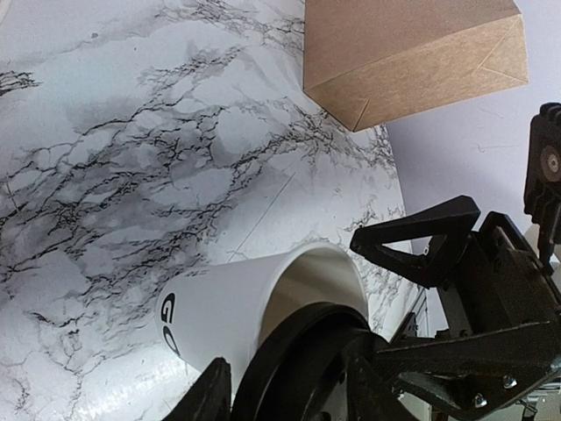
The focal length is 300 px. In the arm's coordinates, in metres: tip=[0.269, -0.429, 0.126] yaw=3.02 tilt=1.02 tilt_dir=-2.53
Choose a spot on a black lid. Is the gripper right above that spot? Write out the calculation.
Black lid: pixel (302, 352)
Where the gripper would land: (288, 370)
Error right in the image ≈ 0.001 m
Error up in the image ≈ 0.007 m
Image right, in the arm's axes = (cos(yaw), sin(yaw)) = (cos(3.02), sin(3.02)) = (-0.993, 0.121)
Image up, in the arm's axes = (-sin(yaw), cos(yaw)) = (-0.121, -0.993)
Move = error right × image right + error up × image up = 0.001 × (-0.993, 0.121) + 0.007 × (-0.121, -0.993) = (-0.002, -0.007) m
New position = tip + move = (0.269, -0.429) + (-0.002, -0.007) = (0.267, -0.436) m
Length of the move = √((-0.002)² + (-0.007)²) = 0.007 m
Lined up (within 0.02 m)? 0.007 < 0.02, so yes
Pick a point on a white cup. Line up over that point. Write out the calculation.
White cup: pixel (223, 303)
Where the gripper would land: (288, 370)
Error right in the image ≈ -0.001 m
Error up in the image ≈ 0.021 m
Image right, in the arm's axes = (cos(yaw), sin(yaw)) = (cos(3.02), sin(3.02)) = (-0.993, 0.121)
Image up, in the arm's axes = (-sin(yaw), cos(yaw)) = (-0.121, -0.993)
Move = error right × image right + error up × image up = -0.001 × (-0.993, 0.121) + 0.021 × (-0.121, -0.993) = (-0.002, -0.021) m
New position = tip + move = (0.269, -0.429) + (-0.002, -0.021) = (0.267, -0.450) m
Length of the move = √((-0.002)² + (-0.021)²) = 0.021 m
Already lined up (within 0.02 m)? 0.021 ≥ 0.02, so no
